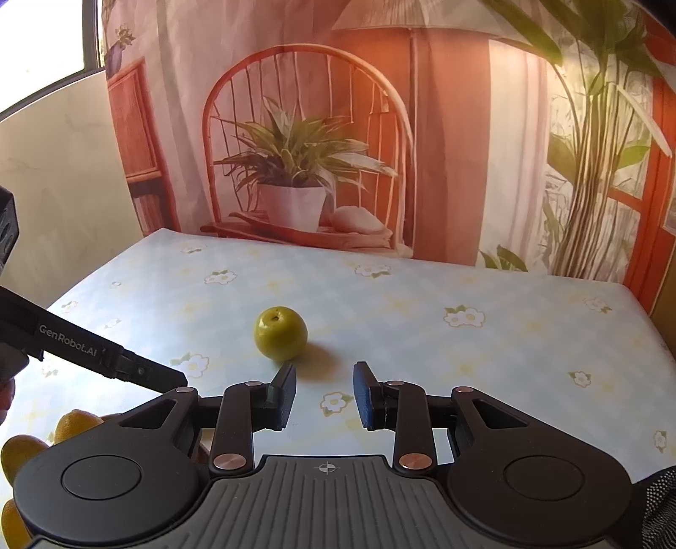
In camera coordinates, the spot at pixel (265, 280) has a depth of 16in.
When the spot at pixel (586, 381) and the spot at pixel (63, 276) are compared by distance to the camera, the closer is the spot at pixel (586, 381).
The depth of the spot at pixel (277, 260) is 17in.
The spot at pixel (92, 133) and the spot at pixel (229, 176) sit about 25in from each other.
Seen from the camera, of the spot at pixel (154, 322) and the spot at pixel (229, 176) the further one is the spot at pixel (229, 176).
The spot at pixel (92, 133) has a depth from the camera of 28in.
